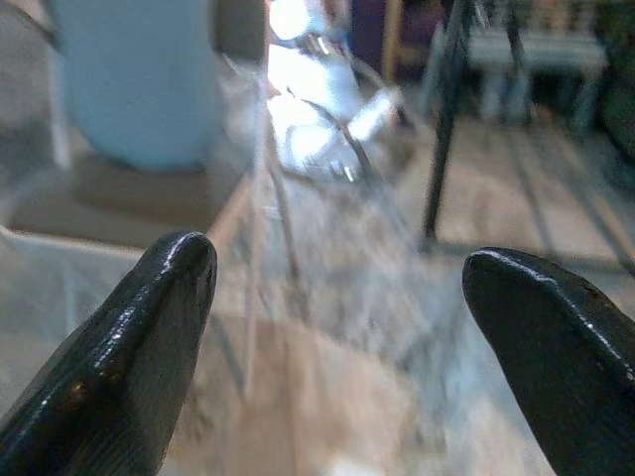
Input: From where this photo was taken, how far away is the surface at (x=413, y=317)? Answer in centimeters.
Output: roughly 97.6 centimeters
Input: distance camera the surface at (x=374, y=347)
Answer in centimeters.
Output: roughly 92.0 centimeters
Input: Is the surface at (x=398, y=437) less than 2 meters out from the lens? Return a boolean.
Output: true
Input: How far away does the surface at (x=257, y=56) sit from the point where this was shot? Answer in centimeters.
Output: roughly 65.8 centimeters
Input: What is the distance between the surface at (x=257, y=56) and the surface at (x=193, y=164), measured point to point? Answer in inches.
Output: roughly 8.6 inches
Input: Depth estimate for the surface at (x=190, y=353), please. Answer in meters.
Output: roughly 0.086 meters
